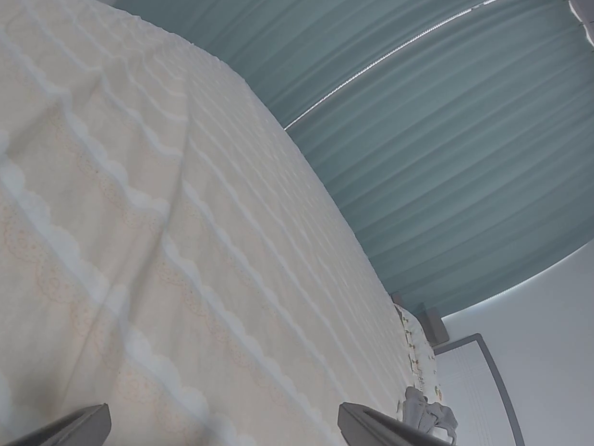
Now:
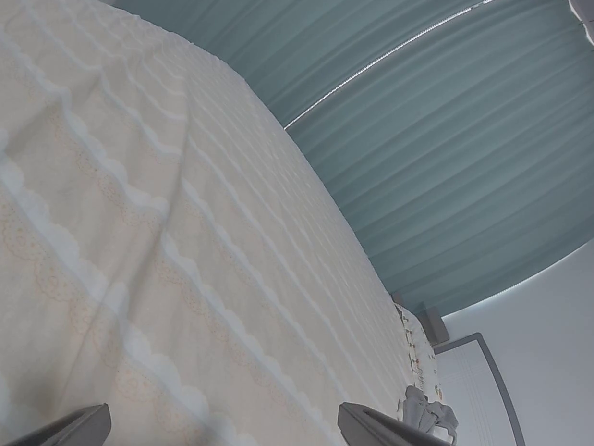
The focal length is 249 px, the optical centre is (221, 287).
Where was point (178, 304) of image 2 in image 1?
[179, 306]
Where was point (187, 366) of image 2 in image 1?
[187, 368]
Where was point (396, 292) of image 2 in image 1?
[396, 293]
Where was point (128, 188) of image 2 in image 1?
[129, 190]
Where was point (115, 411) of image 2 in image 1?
[115, 411]
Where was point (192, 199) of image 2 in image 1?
[193, 201]
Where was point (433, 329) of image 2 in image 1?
[433, 330]
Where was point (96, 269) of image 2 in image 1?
[97, 271]
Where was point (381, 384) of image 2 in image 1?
[381, 385]
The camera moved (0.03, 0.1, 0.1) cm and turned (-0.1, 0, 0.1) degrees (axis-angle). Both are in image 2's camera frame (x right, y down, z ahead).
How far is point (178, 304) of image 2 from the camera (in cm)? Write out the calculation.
Match in image 1: (179, 306)
Lens distortion: small
With the camera's turn undone = (179, 306) rotated by (0.1, 0, -0.1) degrees = (179, 306)
Disparity in y = 306 - 304 = 2 px, too small to triangulate
Depth ≈ 17.2 cm
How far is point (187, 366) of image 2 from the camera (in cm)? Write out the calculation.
Match in image 1: (187, 368)
Lens distortion: small
With the camera's turn undone = (187, 368) rotated by (0.1, 0, -0.1) degrees = (187, 368)
Disparity in y = 368 - 366 = 2 px, too small to triangulate
Depth ≈ 15.6 cm
